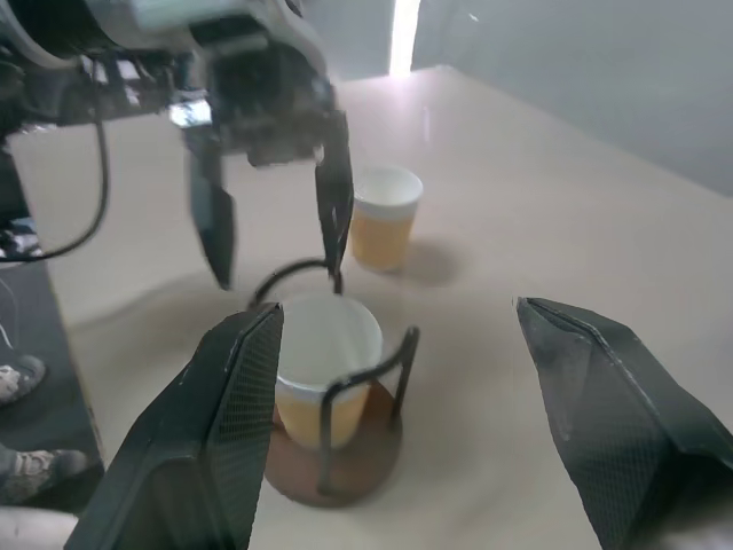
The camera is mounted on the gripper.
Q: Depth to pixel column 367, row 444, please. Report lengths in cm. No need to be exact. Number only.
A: 29
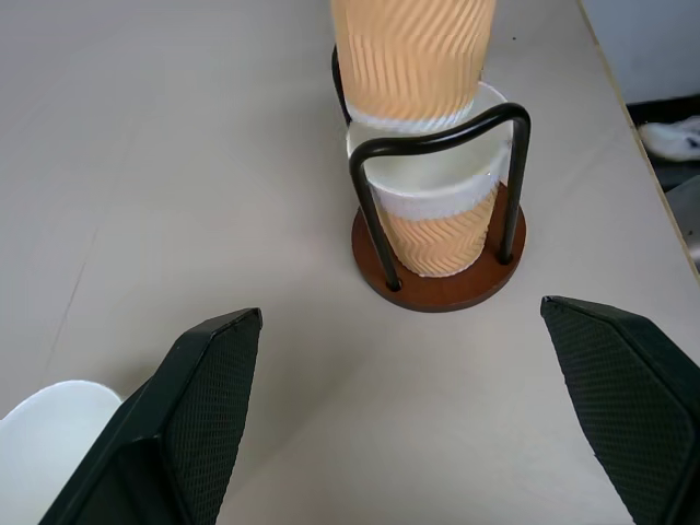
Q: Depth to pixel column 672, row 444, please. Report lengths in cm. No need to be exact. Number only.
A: 6
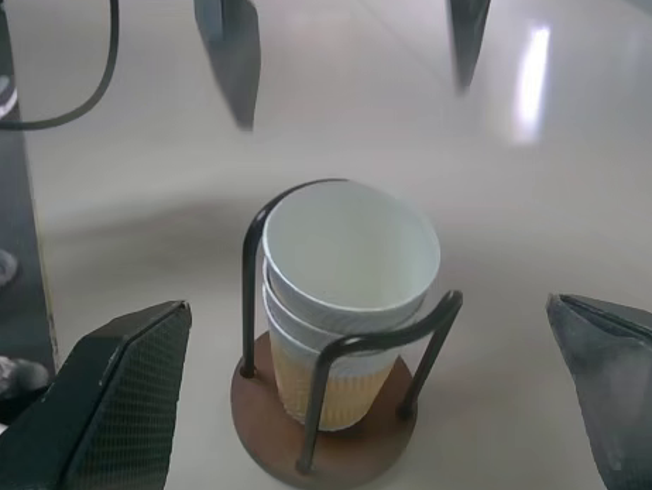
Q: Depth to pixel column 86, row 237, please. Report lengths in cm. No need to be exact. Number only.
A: 37
